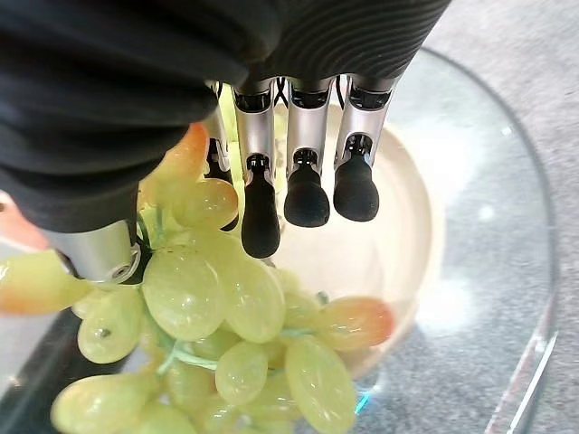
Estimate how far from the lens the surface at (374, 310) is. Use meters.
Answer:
Roughly 0.120 meters from the viewpoint.
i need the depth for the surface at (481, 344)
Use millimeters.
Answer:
It's about 452 millimeters away.
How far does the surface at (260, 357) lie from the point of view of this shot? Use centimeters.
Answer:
The camera is 9.7 centimeters from the surface at (260, 357).
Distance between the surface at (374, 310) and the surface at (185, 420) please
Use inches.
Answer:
approx 3.2 inches
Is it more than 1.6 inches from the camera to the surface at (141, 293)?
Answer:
Yes.
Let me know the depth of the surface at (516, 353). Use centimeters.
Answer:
Approximately 43.1 centimeters.
